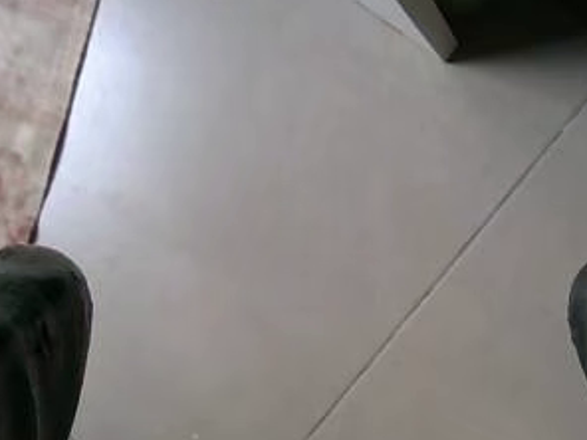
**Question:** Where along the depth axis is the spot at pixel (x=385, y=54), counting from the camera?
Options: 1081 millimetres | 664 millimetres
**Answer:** 664 millimetres

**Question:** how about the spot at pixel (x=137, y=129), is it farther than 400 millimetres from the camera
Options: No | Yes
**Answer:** Yes

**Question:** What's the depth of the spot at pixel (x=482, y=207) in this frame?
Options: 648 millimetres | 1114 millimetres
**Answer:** 648 millimetres

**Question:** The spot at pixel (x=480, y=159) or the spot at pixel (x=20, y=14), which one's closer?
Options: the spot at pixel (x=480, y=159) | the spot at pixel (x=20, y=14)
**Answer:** the spot at pixel (x=480, y=159)

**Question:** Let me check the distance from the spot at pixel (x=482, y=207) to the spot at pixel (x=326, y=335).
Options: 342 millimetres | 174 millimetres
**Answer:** 174 millimetres

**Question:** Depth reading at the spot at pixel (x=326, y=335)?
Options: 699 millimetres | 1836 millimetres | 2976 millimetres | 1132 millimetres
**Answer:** 699 millimetres

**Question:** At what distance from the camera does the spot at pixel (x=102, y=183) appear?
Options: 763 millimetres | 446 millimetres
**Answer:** 763 millimetres

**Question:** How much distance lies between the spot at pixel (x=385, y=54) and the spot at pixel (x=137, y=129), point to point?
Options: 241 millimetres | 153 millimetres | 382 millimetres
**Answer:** 241 millimetres

